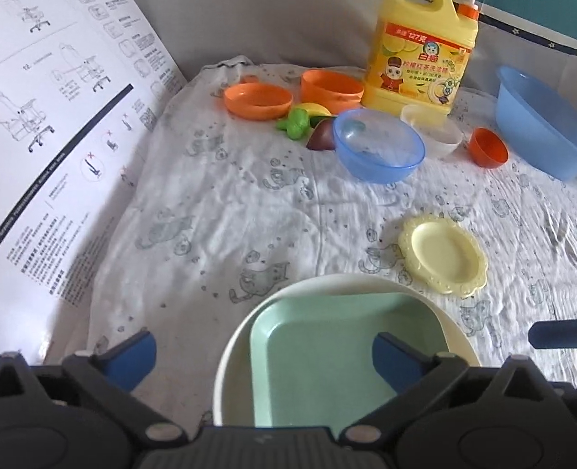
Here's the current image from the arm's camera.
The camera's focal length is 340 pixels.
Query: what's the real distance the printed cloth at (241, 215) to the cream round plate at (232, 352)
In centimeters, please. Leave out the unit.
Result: 14.1
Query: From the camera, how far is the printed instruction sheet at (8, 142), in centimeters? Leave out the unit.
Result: 22.5
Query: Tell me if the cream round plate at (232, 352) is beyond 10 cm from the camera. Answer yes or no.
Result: yes
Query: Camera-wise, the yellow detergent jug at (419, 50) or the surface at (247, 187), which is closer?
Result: surface at (247, 187)
